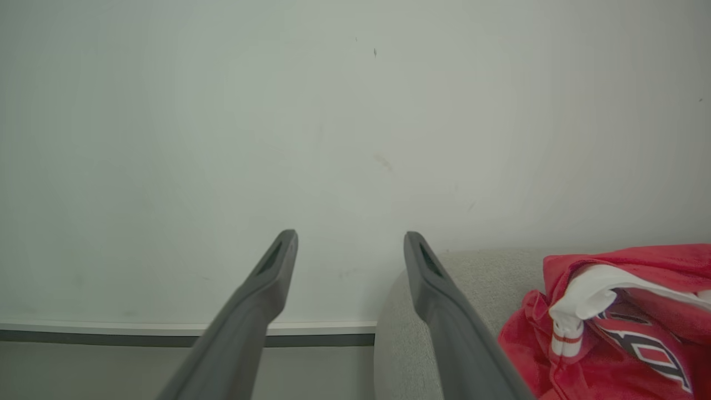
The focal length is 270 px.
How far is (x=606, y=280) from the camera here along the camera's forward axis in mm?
159

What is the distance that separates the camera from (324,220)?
496mm

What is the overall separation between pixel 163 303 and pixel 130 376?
0.17 meters

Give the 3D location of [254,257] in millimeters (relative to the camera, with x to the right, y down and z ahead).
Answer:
(-194, 69, 526)

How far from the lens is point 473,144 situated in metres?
0.44

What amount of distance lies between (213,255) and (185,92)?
29.1cm

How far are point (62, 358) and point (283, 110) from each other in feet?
2.49

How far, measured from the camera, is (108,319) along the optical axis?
59.2 centimetres

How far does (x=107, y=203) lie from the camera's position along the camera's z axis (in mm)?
470

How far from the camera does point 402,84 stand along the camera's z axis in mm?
399

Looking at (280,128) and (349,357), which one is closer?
(280,128)

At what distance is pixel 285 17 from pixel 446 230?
1.402 ft

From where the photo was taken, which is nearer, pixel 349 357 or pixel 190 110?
pixel 190 110

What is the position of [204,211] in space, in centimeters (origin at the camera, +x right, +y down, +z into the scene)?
(-26.7, -1.9, 48.2)

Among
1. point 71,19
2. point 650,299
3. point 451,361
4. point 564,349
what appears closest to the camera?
point 451,361

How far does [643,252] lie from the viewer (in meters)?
0.21

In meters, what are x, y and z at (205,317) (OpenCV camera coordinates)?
(-0.329, 0.212, 0.594)

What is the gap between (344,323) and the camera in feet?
2.00

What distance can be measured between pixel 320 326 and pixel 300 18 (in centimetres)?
56.7

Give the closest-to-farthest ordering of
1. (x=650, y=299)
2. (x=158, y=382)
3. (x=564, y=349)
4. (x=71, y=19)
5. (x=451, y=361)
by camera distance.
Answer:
(x=451, y=361) → (x=650, y=299) → (x=564, y=349) → (x=71, y=19) → (x=158, y=382)

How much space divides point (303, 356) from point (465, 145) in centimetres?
55.3

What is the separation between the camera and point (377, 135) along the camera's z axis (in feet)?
1.41

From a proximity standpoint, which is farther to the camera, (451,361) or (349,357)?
(349,357)
